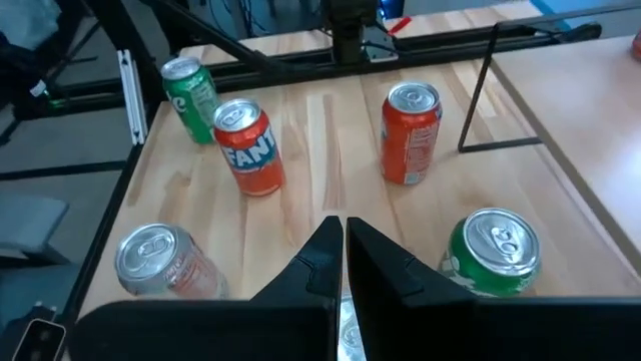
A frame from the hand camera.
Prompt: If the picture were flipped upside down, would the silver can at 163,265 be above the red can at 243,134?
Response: yes

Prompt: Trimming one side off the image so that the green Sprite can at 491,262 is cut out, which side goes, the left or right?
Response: right

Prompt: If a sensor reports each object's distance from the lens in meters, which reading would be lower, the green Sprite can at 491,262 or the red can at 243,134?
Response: the green Sprite can

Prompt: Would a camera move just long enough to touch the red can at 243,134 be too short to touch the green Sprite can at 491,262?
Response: no

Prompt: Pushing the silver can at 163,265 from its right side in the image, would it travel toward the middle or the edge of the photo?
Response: the edge

